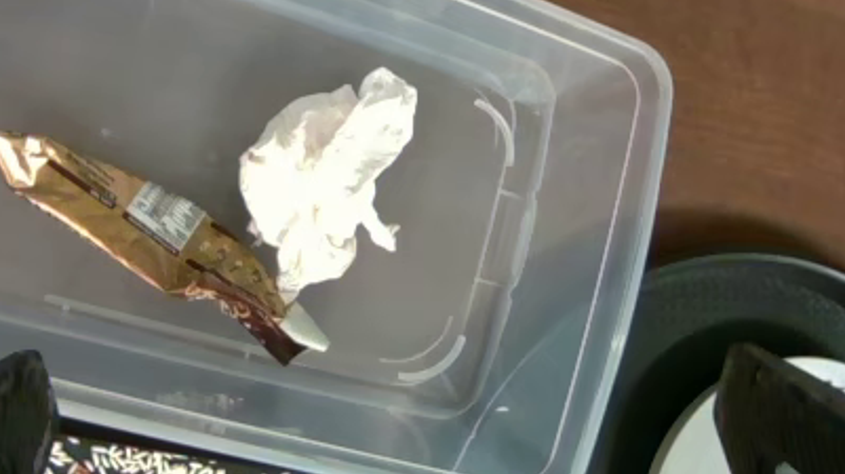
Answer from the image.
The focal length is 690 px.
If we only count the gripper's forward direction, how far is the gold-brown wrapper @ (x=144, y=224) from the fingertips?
18.1 cm.

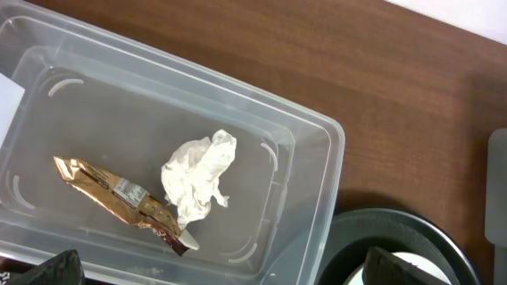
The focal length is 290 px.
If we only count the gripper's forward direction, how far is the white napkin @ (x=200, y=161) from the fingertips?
20.0 cm.

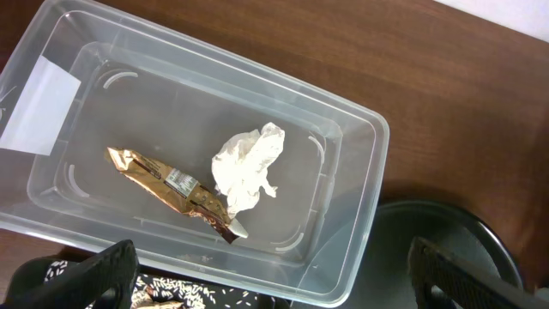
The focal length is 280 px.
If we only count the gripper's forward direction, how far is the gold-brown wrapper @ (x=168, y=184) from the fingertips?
18.0 cm.

